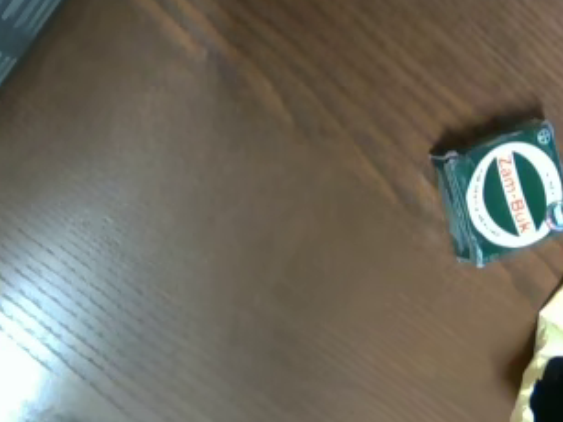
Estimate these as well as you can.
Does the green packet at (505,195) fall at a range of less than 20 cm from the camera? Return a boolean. False
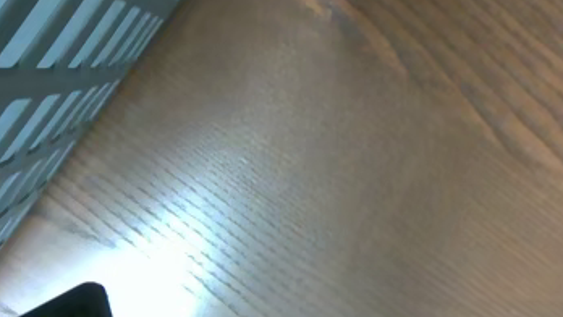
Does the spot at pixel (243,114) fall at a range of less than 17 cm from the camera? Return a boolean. False
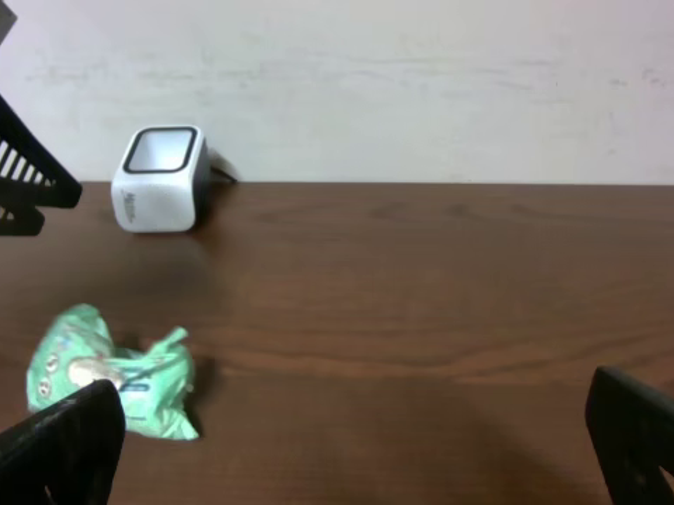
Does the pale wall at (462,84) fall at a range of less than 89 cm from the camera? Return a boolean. True
